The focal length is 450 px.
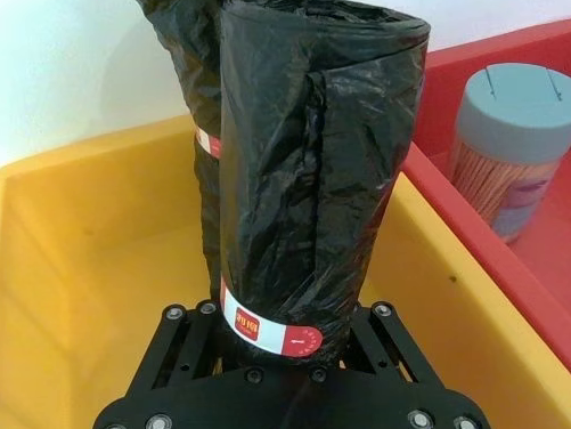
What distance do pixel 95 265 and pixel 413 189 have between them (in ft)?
0.591

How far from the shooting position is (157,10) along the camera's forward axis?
0.137 m

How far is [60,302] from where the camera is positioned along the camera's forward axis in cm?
22.9

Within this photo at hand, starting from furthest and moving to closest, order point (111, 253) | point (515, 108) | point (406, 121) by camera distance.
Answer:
point (111, 253)
point (515, 108)
point (406, 121)

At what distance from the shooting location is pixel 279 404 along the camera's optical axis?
10.3cm

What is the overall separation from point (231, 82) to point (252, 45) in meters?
0.010

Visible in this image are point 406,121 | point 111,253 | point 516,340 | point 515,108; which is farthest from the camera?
point 111,253

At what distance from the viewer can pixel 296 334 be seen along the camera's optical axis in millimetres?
114

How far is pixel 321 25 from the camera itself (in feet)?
0.253

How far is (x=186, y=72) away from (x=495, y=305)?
12.9cm

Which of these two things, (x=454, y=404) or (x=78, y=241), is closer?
(x=454, y=404)

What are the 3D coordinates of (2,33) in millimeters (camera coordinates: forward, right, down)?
(182, -118, -76)

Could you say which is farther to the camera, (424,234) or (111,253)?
(111,253)

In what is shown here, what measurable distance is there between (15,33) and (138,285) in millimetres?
135

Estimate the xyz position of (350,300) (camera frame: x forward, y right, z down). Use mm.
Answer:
(116, 17, 22)

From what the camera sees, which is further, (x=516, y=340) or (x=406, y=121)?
(x=516, y=340)

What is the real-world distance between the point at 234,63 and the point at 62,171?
0.541 ft

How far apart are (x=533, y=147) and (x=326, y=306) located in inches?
5.40

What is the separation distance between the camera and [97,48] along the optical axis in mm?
199

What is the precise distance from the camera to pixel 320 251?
0.331ft

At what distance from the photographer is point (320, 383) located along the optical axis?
109 millimetres

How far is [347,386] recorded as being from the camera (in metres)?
0.109

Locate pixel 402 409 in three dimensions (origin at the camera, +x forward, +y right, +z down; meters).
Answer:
(0.104, 0.027, 0.045)
